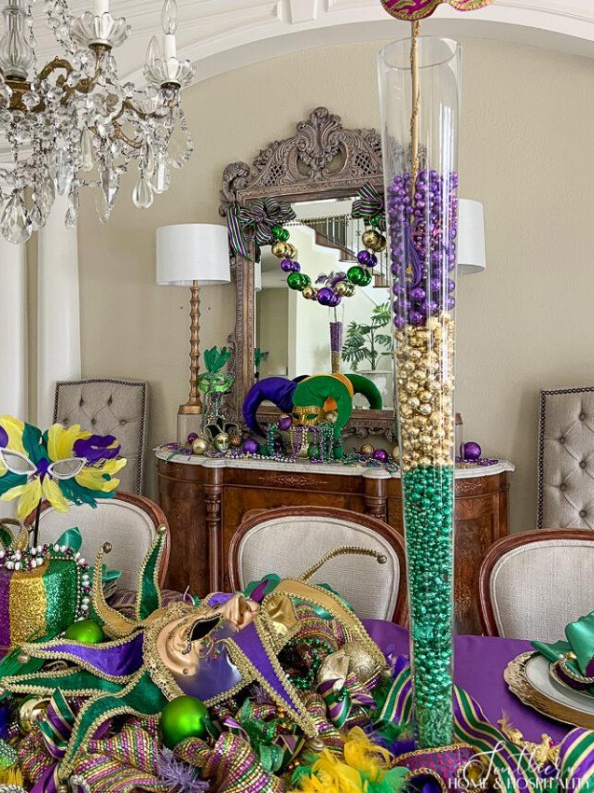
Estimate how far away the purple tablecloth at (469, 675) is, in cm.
139.4
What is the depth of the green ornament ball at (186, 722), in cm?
103.8
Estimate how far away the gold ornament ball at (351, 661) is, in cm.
123.1
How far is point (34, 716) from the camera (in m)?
1.104
